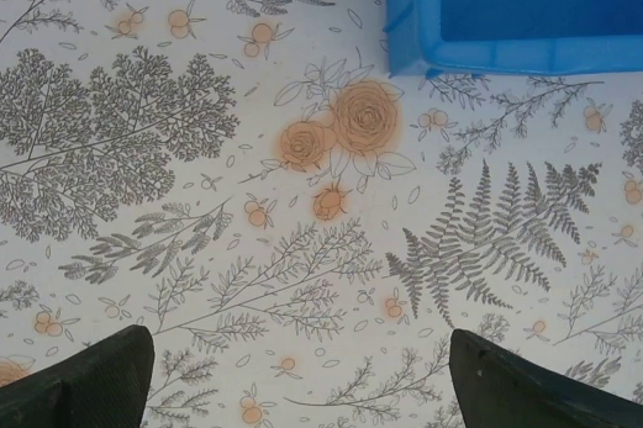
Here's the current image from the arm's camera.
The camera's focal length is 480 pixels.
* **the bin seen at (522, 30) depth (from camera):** 29 cm
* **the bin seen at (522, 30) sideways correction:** Right: 14 cm
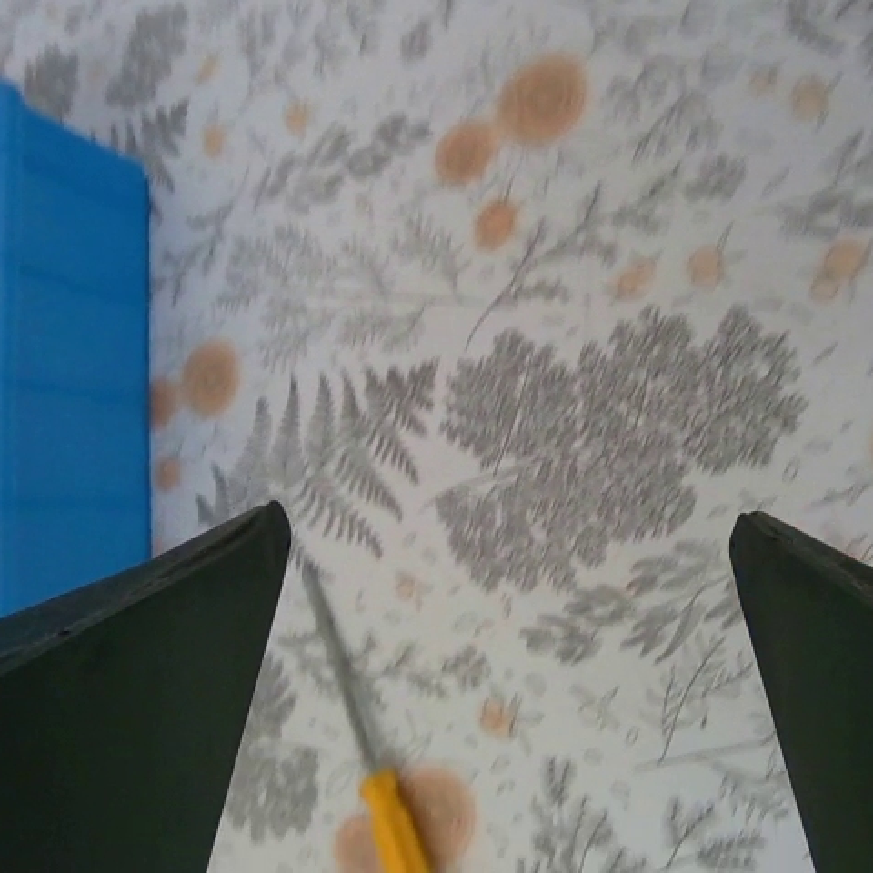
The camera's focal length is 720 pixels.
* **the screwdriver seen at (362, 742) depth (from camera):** 31 cm
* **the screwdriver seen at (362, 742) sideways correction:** Left: 6 cm
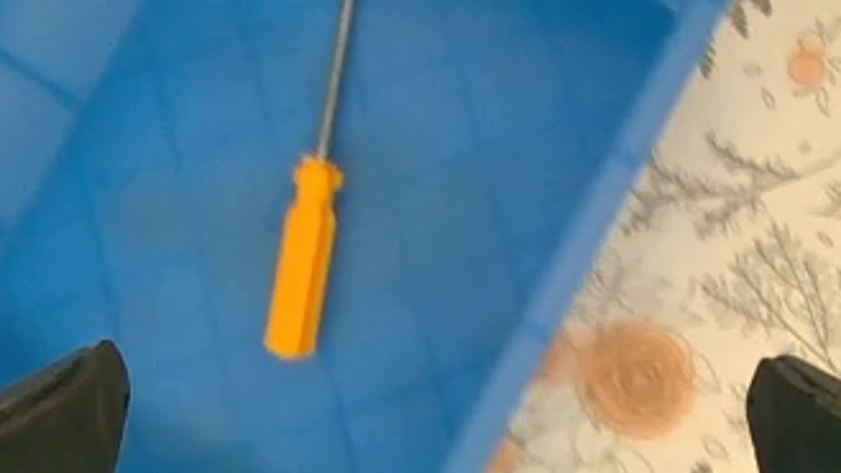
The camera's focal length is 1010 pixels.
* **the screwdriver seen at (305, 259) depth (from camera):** 34 cm
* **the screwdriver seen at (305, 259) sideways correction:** Left: 5 cm
